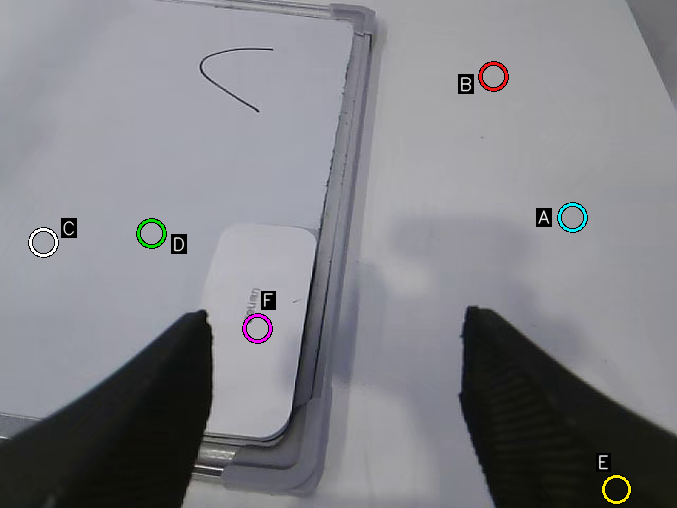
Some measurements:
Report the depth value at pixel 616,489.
about 6.1 centimeters
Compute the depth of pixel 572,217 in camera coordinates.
about 39.6 centimeters
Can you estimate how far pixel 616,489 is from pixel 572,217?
about 36.7 centimeters
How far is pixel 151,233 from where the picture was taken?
about 36.6 centimeters
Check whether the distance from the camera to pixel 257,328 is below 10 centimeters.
no
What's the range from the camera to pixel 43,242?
about 35.8 centimeters
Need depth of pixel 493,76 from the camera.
about 49.1 centimeters
